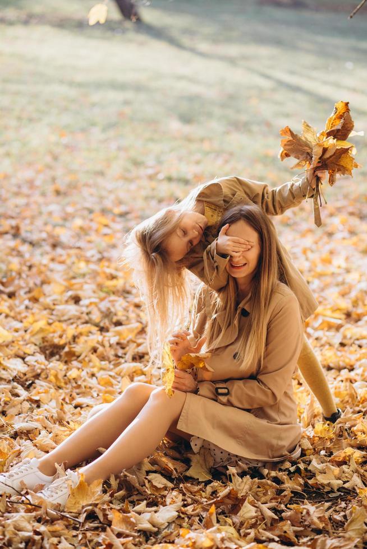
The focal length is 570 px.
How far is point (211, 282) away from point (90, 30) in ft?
49.6

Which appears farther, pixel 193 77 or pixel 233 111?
pixel 193 77

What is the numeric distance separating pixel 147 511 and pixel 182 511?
0.15 metres

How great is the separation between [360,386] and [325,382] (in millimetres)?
474

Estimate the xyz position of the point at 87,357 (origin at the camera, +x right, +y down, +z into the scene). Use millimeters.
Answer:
(-628, 544, 3732)

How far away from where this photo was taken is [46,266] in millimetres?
5098

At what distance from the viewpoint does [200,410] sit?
99.9 inches

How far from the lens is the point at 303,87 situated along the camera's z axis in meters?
12.1

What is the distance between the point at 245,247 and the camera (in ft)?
8.26

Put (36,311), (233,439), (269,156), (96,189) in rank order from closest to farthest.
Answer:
(233,439) → (36,311) → (96,189) → (269,156)

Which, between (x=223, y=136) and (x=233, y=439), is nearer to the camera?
(x=233, y=439)

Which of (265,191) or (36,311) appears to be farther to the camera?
(36,311)

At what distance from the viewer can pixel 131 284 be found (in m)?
4.75

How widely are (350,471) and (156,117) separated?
847 cm

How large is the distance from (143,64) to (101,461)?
12604 millimetres

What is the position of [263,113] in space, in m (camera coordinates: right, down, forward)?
(1.49, -3.01, 10.62)

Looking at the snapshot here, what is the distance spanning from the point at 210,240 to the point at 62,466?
4.09ft

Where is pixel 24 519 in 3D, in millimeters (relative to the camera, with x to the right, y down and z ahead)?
(-594, 921, 2131)

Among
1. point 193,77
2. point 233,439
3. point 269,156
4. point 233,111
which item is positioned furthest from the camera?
point 193,77

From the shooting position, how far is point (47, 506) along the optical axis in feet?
7.20

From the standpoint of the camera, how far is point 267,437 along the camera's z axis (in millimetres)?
2578

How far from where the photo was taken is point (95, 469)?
7.71 ft

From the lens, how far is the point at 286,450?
104 inches
